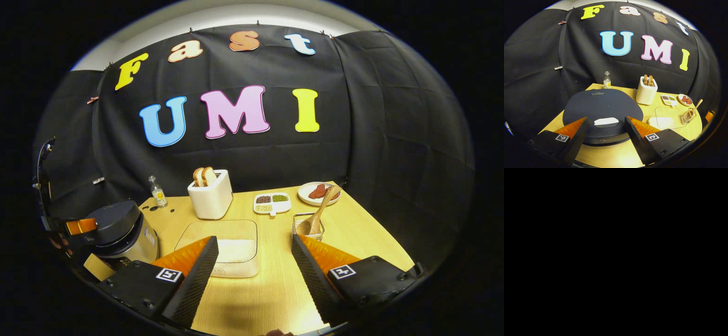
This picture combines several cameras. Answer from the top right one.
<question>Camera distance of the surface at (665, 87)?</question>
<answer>Somewhere near 746 mm.</answer>
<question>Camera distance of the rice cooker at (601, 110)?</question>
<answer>Somewhere near 174 mm.</answer>
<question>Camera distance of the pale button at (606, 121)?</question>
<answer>Somewhere near 140 mm.</answer>
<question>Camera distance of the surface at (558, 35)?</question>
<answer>Somewhere near 524 mm.</answer>
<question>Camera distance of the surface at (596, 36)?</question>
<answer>Somewhere near 616 mm.</answer>
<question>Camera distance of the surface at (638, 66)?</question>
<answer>Somewhere near 699 mm.</answer>
